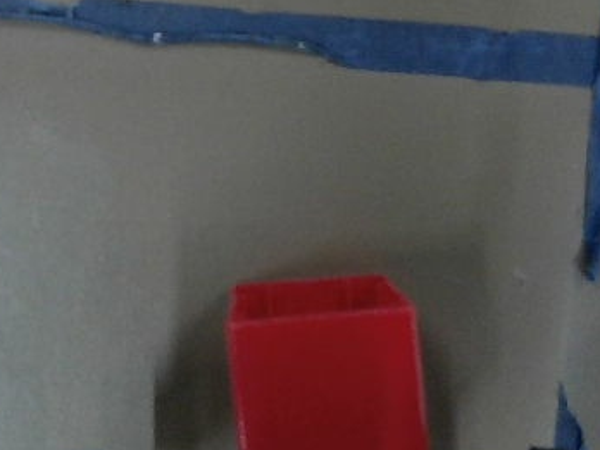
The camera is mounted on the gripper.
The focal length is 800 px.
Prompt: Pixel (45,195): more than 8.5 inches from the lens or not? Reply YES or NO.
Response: NO.

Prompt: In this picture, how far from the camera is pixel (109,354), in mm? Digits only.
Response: 164

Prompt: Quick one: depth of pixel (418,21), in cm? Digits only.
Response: 15.7

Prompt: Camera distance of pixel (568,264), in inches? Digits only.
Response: 6.5

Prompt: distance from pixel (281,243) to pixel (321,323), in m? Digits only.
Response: 0.034

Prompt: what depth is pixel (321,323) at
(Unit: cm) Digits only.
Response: 13.2

